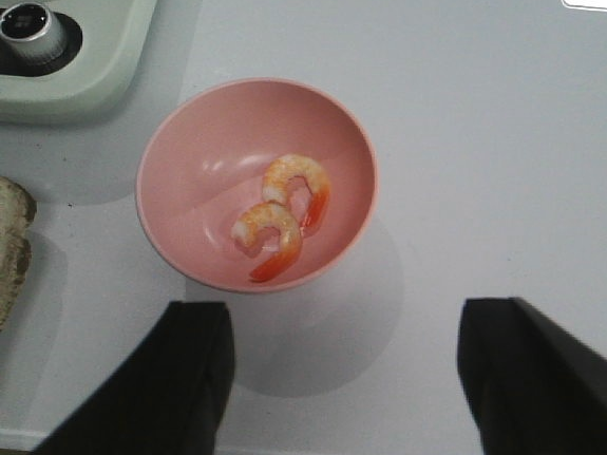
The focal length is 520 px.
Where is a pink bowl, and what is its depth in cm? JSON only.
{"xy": [207, 156], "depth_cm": 33.1}
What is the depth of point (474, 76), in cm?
39.8
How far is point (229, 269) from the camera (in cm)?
31.4
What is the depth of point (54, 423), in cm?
29.2
